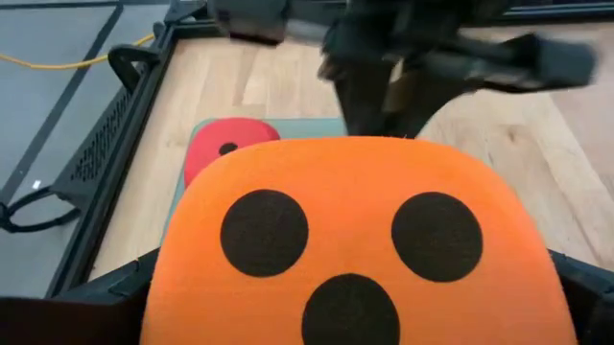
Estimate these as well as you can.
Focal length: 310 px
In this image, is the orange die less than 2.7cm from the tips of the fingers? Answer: Nope.
